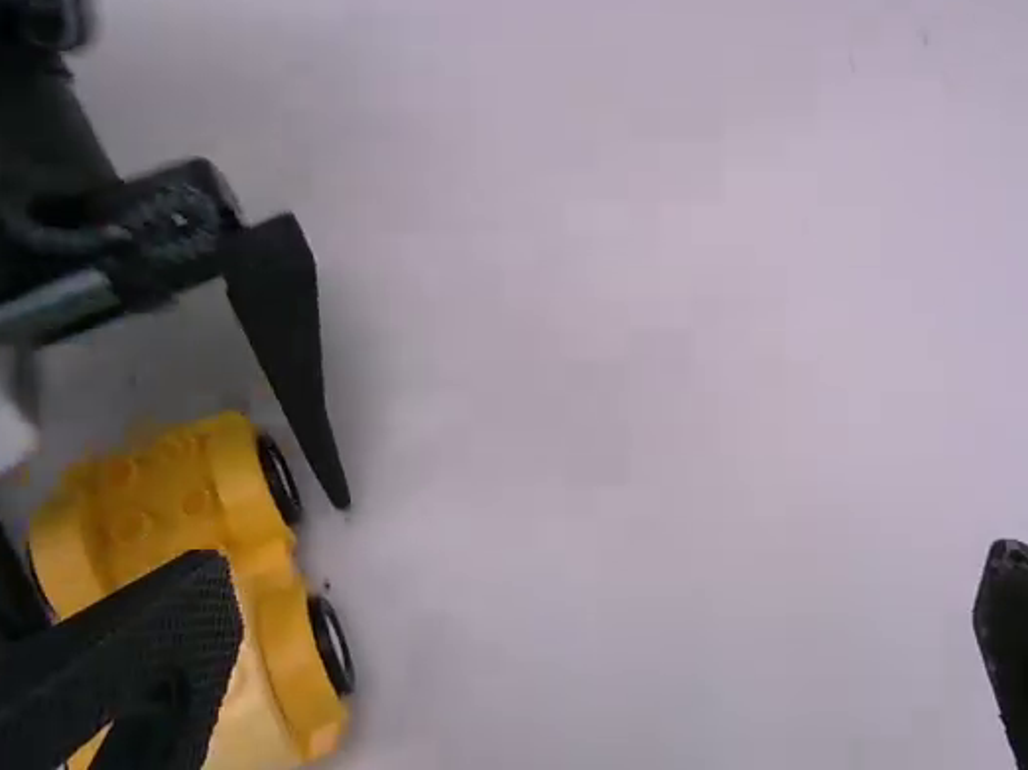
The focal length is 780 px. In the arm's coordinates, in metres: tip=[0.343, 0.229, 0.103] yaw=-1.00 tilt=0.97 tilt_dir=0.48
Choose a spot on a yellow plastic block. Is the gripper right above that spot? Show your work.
Yellow plastic block: pixel (127, 513)
Spot straight below the gripper: (539, 671)
Error right in the picture ≈ -0.111 m
Error up in the picture ≈ 0.034 m
Picture right, in the arm's axes = (cos(yaw), sin(yaw)) = (cos(-1.00), sin(-1.00)) = (0.540, -0.841)
Picture up, in the arm's axes = (-sin(yaw), cos(yaw)) = (0.841, 0.540)
Move = error right · picture right + error up · picture up = -0.111 · (0.540, -0.841) + 0.034 · (0.841, 0.540) = (-0.031, 0.112) m
New position = tip + move = (0.343, 0.229) + (-0.031, 0.112) = (0.312, 0.341) m
Distance to move = √((-0.031)² + 0.112²) = 0.116 m
Lined up (within 0.02 m)? 0.116 ≥ 0.02, so no
